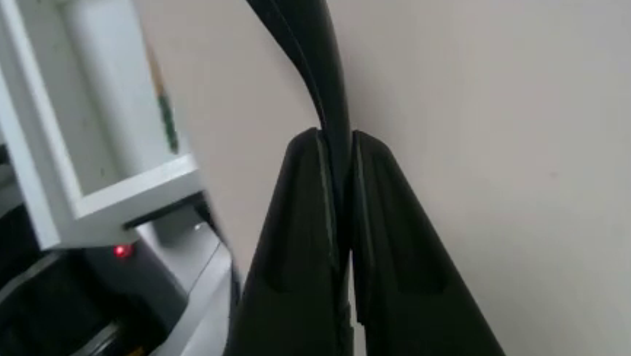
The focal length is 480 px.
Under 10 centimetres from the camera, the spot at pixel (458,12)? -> No
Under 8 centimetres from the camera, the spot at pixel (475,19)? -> No
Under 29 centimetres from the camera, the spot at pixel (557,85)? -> Yes
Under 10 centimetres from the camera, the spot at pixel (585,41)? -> No
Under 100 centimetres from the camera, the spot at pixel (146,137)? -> Yes
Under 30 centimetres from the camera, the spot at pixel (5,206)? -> No
